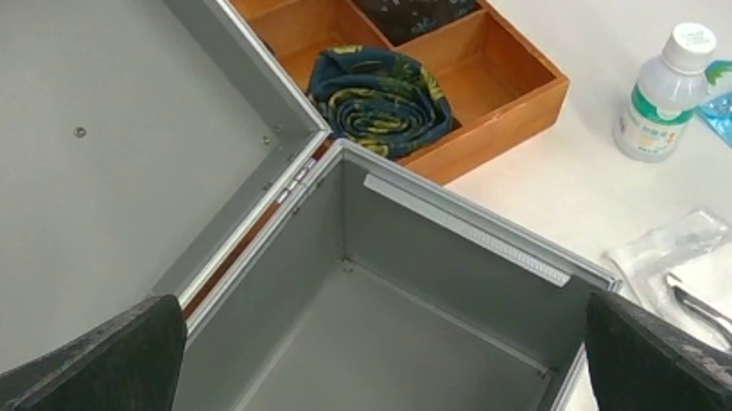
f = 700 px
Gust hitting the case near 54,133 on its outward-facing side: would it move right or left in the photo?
right
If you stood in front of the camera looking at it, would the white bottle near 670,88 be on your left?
yes
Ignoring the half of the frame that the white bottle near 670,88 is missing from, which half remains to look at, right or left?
right
